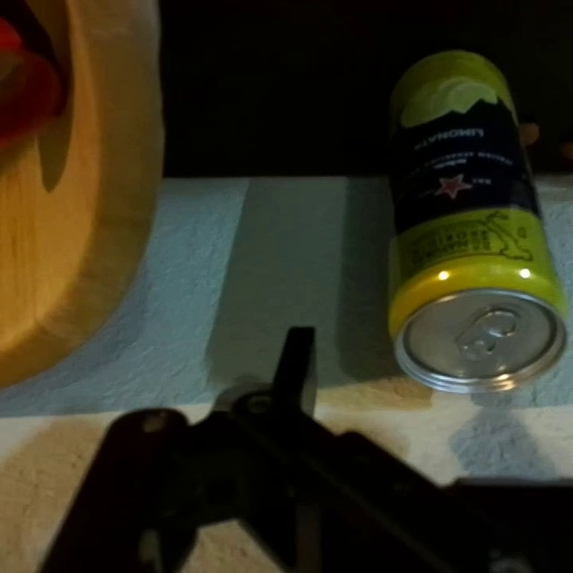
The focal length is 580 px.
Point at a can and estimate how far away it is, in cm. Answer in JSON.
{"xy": [478, 307], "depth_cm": 17.1}
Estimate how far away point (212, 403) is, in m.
0.228
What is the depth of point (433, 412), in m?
0.221
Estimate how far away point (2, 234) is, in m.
0.196
